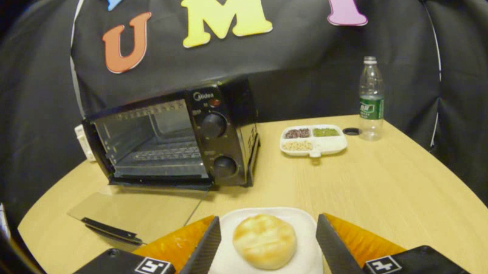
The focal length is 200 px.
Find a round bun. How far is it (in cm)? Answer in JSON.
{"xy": [264, 234], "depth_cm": 18.8}
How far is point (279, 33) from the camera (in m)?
0.603
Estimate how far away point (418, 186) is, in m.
0.244
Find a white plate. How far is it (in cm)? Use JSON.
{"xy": [328, 145], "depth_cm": 41.5}
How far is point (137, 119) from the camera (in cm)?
42.2
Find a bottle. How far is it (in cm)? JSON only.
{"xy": [372, 84], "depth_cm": 36.7}
